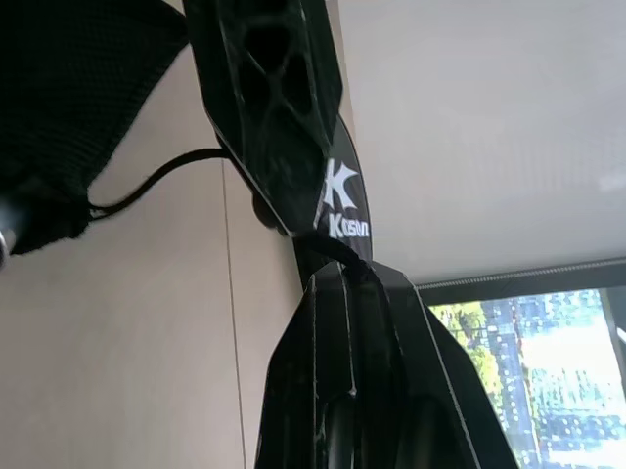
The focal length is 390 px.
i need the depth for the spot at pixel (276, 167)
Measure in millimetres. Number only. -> 71
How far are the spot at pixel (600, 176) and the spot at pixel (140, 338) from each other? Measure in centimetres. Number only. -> 75.6
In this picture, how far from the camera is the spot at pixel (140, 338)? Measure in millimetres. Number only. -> 222
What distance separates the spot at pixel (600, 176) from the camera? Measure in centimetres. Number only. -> 65.3
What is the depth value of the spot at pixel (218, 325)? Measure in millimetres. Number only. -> 288
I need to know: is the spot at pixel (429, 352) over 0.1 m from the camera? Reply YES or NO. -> NO
